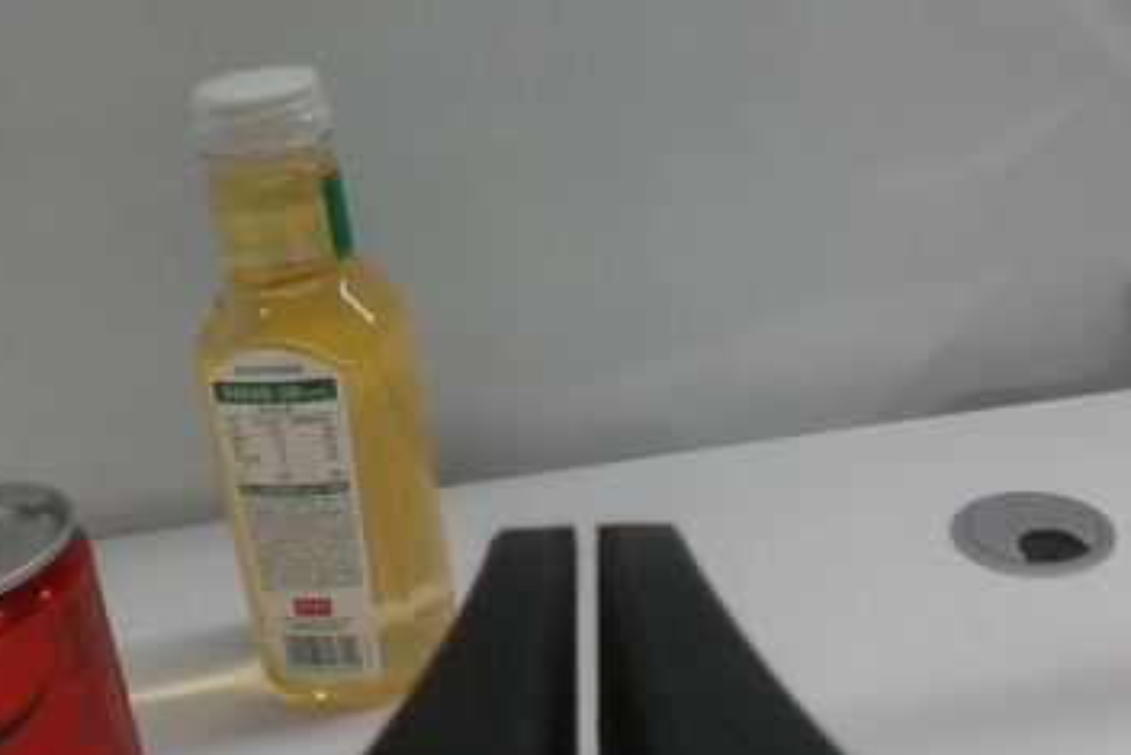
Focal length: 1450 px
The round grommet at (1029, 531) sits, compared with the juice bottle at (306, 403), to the right in the photo.
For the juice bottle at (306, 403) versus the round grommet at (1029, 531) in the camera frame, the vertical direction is up.
